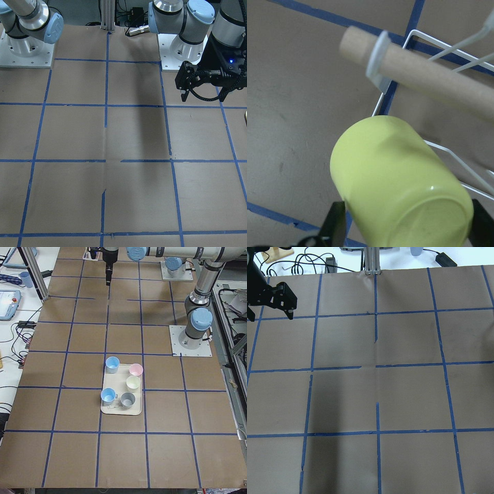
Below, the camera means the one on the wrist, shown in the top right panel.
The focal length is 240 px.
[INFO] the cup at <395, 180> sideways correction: left by 7mm
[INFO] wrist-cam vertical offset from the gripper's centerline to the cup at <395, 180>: up by 35mm
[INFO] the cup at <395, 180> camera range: 116mm
